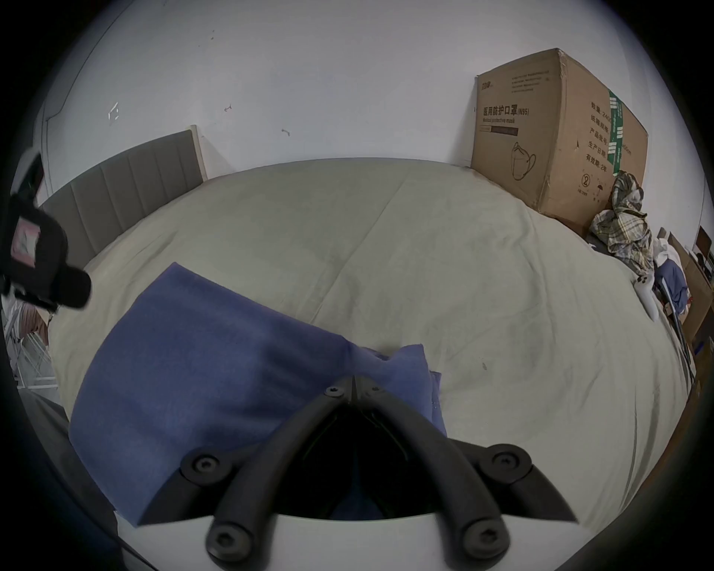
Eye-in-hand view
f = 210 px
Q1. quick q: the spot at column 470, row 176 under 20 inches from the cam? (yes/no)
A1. No.

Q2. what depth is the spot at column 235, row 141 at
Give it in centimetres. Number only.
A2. 86.9

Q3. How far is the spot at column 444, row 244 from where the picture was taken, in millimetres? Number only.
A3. 254

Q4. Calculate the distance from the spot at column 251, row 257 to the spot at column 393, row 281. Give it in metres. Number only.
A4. 0.177

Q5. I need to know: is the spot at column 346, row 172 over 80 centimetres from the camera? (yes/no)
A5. No.

